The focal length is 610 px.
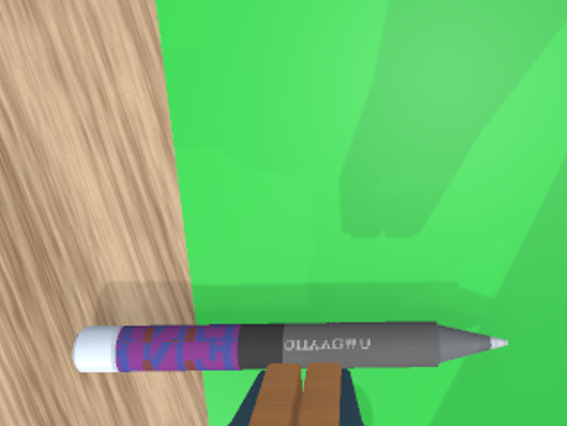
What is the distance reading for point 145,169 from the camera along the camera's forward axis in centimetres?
14.4

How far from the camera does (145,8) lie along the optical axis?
5.34 inches

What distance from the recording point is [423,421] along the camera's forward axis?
15.1 cm

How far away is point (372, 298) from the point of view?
144 mm

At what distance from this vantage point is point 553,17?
12.4cm

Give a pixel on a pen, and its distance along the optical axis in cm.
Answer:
[272,346], 14.0 cm

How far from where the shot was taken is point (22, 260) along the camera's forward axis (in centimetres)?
15.3
